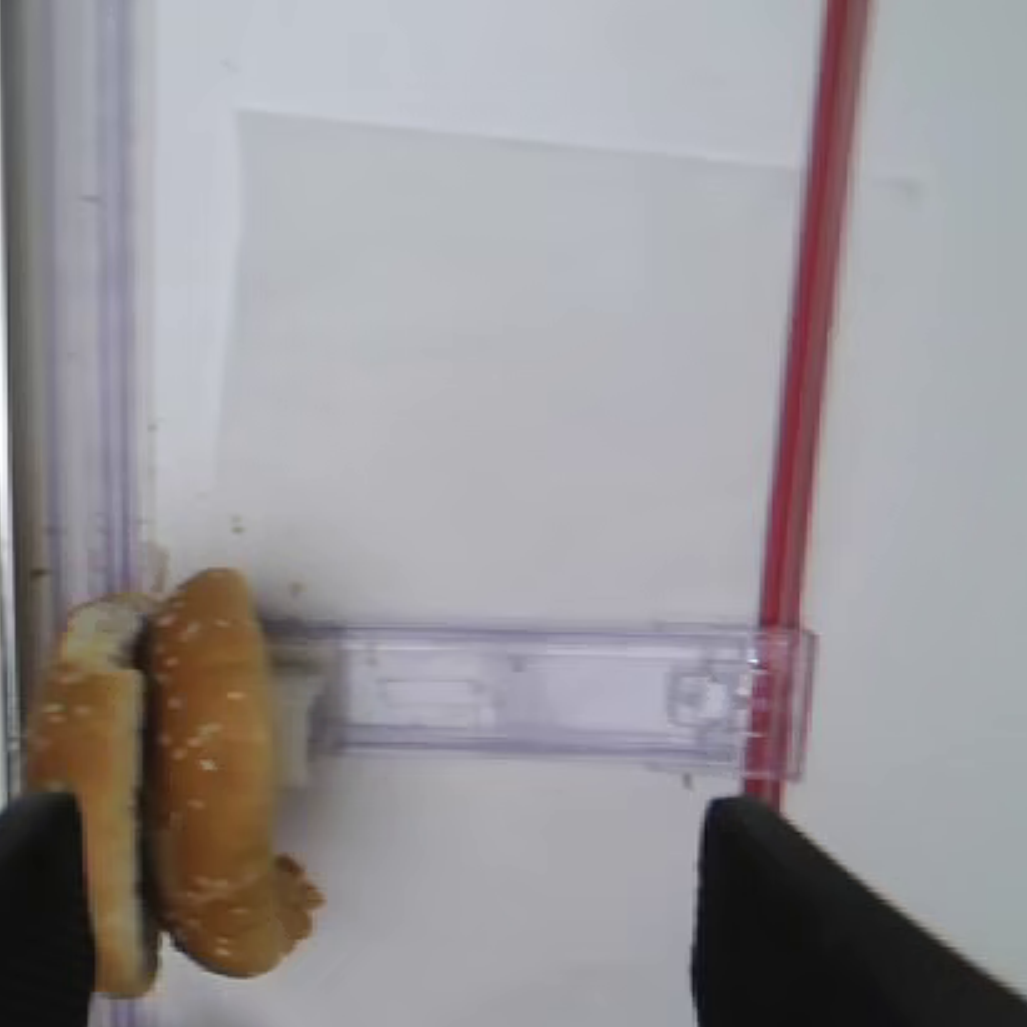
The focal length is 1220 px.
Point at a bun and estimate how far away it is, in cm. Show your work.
Position in the image: (241, 903)
Edge pixels: (172, 596), (255, 972)
Size in the image = sqrt((255 - 172)^2 + (972 - 596)^2) = 385 px
True size ≈ 7.8 cm
Distance from the camera = focal length * true size / size in the image = 1220 * 7.8 / 385 = 24.7 cm
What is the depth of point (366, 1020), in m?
0.329
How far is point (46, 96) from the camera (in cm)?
28.3
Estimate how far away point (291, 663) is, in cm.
30.0
